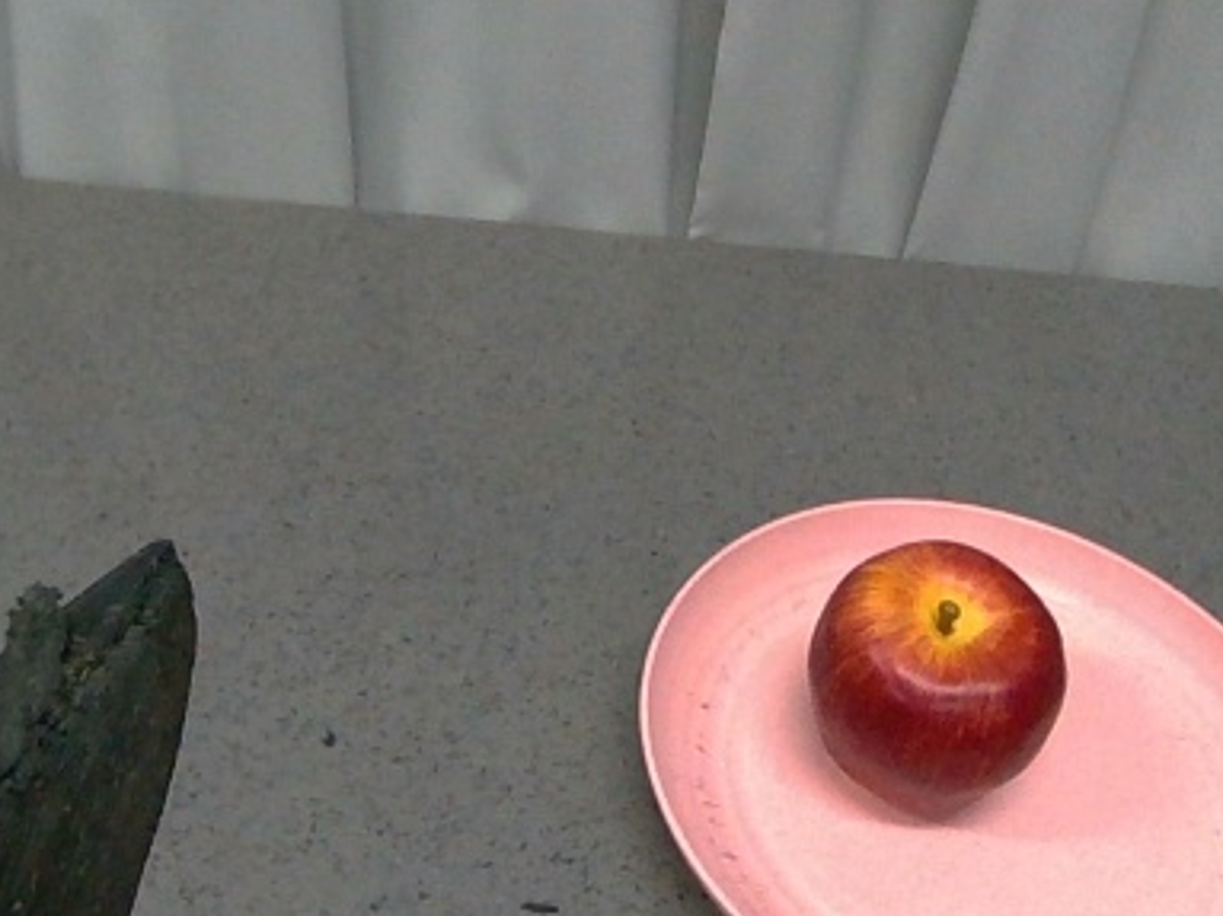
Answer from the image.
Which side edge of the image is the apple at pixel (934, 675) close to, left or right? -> right
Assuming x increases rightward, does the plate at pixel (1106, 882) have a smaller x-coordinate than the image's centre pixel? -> no
